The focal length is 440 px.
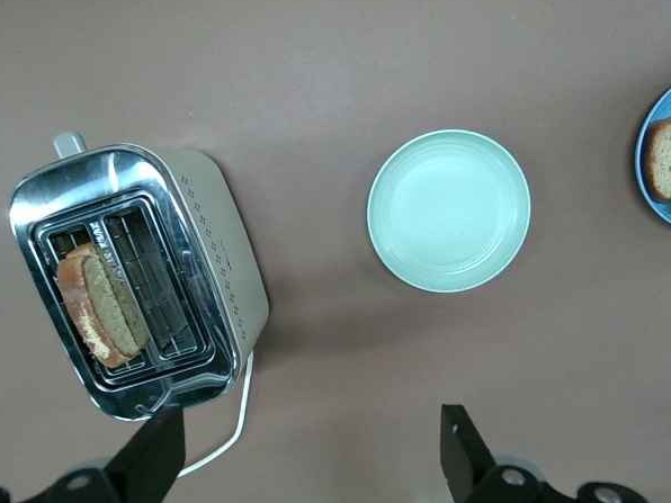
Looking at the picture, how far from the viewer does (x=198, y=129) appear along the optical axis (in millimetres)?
537

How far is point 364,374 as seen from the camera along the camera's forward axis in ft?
1.963

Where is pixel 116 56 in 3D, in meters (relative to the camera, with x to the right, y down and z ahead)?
(-0.263, -0.234, 0.521)

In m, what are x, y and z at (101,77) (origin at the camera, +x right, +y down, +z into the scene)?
(-0.283, -0.211, 0.526)

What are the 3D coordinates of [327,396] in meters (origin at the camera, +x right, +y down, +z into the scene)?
(-0.012, 0.202, 0.606)

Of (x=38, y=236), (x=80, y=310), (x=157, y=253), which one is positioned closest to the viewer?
(x=80, y=310)

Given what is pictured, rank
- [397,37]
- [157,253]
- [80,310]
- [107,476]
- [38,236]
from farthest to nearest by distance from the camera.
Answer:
[397,37]
[157,253]
[38,236]
[80,310]
[107,476]

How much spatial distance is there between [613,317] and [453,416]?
554 mm

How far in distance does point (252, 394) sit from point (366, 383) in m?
0.159

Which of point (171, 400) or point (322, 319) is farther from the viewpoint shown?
point (322, 319)

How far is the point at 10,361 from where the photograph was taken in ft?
1.976

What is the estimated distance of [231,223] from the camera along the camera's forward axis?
497 mm

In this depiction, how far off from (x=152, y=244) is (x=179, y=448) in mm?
313

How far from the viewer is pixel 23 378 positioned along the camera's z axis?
60.7cm

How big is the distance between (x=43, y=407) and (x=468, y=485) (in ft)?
2.262

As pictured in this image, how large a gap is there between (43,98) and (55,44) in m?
0.066

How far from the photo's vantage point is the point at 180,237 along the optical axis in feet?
1.242

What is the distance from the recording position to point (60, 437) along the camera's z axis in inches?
24.58

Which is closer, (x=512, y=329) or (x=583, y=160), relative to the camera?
(x=583, y=160)

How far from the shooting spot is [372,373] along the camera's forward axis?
0.598 m

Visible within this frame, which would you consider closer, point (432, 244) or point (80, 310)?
point (80, 310)

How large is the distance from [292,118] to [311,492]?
526mm

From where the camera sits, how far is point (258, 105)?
53.0 cm
